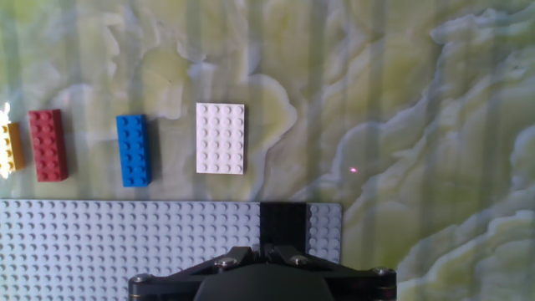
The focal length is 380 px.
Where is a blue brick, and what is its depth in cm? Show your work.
Position in the image: (136, 175)
Edges: (130, 115), (137, 187)
Size in pixels = √((137 - 130)² + (187 - 115)²) = 72 px
Actual size ≈ 4.8 cm
Depth = focal length × actual size / size in pixels = 380 × 4.8 / 72 = 25.3 cm
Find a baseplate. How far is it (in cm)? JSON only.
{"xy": [78, 245], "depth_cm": 26.9}
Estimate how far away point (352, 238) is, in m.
0.27
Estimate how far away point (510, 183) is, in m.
0.27
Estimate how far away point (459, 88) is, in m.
0.25
